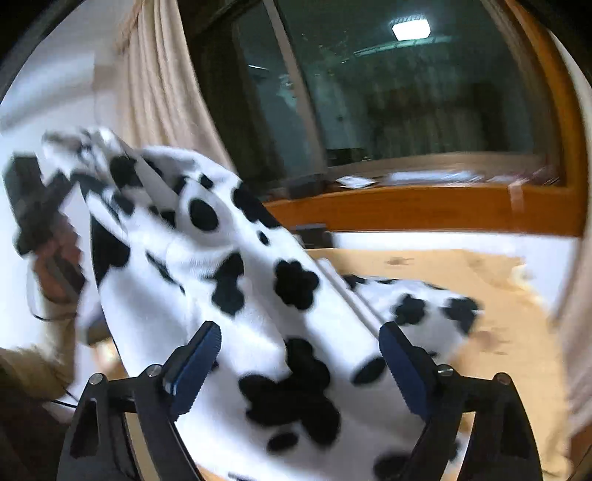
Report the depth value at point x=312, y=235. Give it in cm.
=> 68.3cm
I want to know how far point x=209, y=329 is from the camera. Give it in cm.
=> 10.1cm
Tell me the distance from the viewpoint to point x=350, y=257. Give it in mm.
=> 598mm
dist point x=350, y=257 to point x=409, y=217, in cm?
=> 18.9cm
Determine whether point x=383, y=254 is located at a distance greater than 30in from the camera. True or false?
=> False
